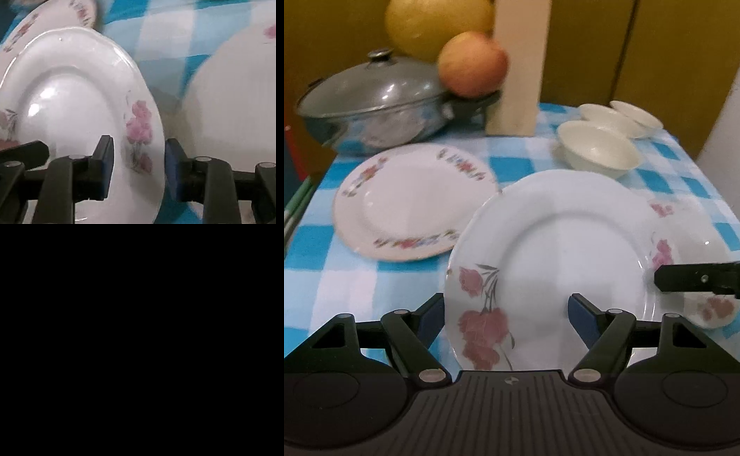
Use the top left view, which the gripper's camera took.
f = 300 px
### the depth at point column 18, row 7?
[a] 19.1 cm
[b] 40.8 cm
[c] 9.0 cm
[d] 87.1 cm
b

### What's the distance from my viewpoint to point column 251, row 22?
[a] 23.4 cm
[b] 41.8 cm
a

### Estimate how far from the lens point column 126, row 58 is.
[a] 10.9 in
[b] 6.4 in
b

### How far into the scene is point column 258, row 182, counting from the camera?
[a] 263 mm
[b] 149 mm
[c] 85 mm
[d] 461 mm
c

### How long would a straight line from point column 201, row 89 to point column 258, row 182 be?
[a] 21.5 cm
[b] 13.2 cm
b

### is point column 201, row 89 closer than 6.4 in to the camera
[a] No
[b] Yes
a

